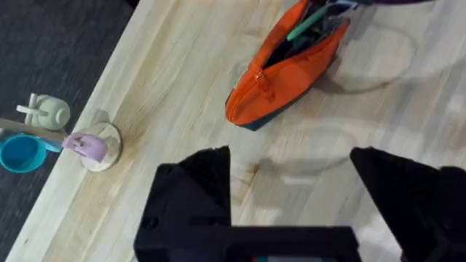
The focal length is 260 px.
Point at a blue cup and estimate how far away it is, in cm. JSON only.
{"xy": [23, 148], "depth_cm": 40.1}
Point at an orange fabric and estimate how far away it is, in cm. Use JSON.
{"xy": [269, 86], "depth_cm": 38.5}
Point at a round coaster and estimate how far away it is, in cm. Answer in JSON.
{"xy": [104, 130], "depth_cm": 54.2}
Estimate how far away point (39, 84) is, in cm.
192.8
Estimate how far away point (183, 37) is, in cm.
53.8
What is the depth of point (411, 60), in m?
0.403
